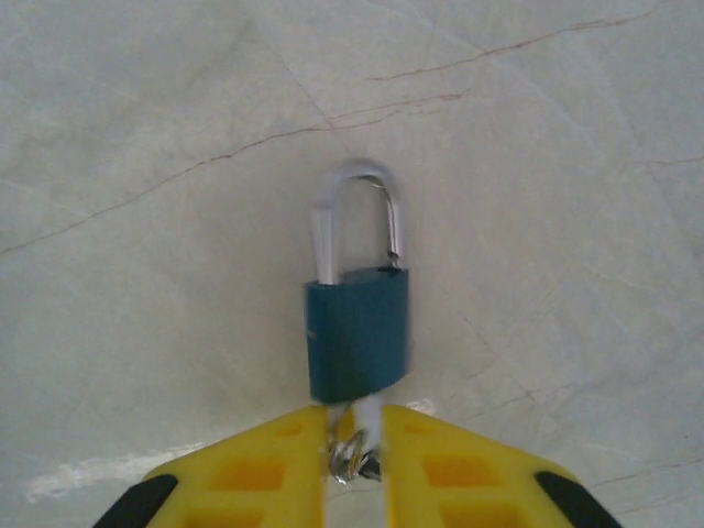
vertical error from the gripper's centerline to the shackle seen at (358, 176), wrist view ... up: 5 centimetres
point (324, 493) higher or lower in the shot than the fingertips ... lower
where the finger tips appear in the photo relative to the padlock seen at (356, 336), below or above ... below
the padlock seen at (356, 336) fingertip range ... 2 centimetres
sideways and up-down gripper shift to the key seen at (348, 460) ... left: 0 centimetres, down: 1 centimetre
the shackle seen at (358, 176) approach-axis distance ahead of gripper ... 3 centimetres
